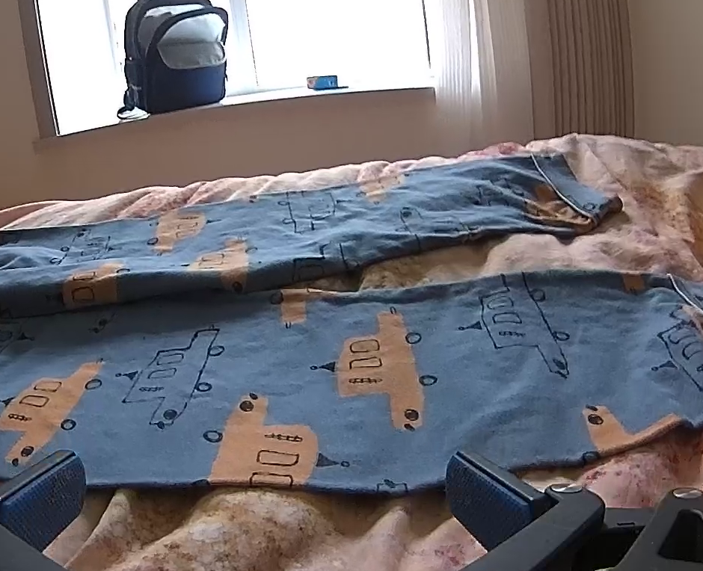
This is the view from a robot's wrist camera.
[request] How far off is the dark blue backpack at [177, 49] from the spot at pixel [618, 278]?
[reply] 171.2 cm
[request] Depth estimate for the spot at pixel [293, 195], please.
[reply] 48.7 cm
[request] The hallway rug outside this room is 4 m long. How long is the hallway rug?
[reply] The hallway rug is 4 m long.
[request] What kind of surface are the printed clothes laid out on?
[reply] They are lying on a soft, rumpled pinkish-cream blanket.
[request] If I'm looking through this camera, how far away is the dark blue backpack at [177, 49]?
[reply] 166.0 cm
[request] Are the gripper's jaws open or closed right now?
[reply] They are open.
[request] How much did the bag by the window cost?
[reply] I can't tell from the photo how much the bag cost.
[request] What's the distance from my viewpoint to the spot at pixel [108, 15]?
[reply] 213.3 cm
